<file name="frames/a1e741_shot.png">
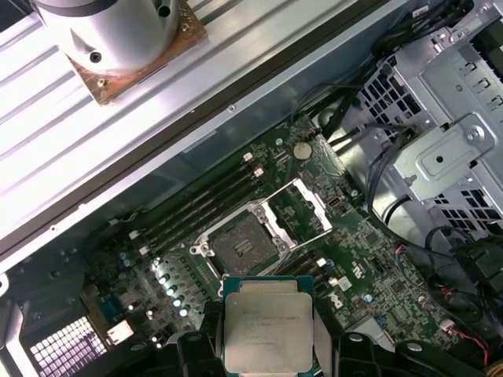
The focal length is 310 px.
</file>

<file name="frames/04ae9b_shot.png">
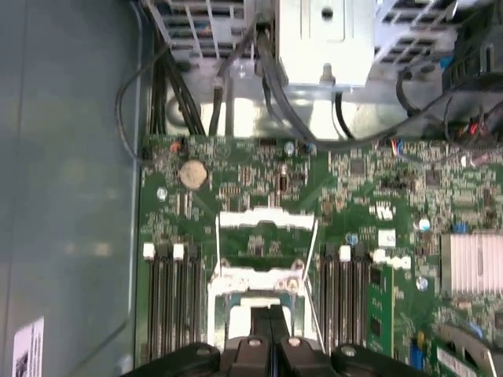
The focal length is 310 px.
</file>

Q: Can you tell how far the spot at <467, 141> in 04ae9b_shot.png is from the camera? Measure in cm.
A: ~23.1 cm.
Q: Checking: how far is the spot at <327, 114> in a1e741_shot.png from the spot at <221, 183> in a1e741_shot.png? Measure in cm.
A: ~15.0 cm.
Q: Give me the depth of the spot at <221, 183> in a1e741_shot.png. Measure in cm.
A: ~34.5 cm.
